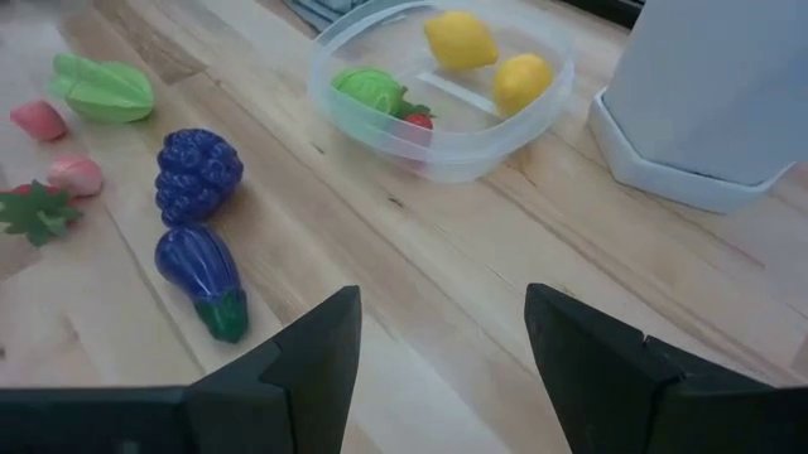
Q1. What's your best estimate of how long the eggplant is? Give it in centimetres.
A1. 7.0 cm.

